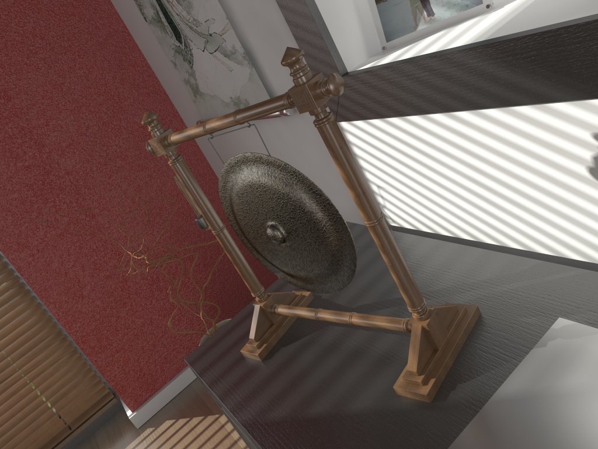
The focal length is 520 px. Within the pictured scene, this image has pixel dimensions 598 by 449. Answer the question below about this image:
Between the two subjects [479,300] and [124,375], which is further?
[124,375]

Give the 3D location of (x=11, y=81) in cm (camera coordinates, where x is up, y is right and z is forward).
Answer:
(50, -100, 180)

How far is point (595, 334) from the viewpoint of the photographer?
2.24 feet

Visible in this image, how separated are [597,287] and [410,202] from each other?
48 centimetres

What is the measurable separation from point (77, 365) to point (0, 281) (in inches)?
18.4

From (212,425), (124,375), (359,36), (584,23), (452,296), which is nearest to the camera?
(584,23)

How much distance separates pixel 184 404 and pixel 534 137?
1.80 meters

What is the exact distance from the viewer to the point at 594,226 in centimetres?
81

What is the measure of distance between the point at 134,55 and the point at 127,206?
581 mm

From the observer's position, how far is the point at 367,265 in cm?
111

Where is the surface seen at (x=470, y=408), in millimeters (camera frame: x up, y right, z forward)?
(-245, 228, 688)

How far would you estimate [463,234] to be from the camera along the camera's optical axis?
1.09 m

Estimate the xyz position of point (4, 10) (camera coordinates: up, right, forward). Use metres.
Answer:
(0.73, -1.00, 1.76)

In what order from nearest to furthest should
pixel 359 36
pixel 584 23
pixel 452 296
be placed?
pixel 584 23
pixel 452 296
pixel 359 36

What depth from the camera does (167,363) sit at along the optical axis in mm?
2195

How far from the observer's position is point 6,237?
1.85m

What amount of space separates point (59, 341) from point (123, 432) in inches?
18.3

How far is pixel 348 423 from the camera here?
2.53 feet

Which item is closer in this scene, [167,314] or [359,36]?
[359,36]

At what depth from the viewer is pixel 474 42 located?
766 millimetres

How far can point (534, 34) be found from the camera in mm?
661

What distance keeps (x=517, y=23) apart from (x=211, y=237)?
168 cm

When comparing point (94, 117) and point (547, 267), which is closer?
point (547, 267)
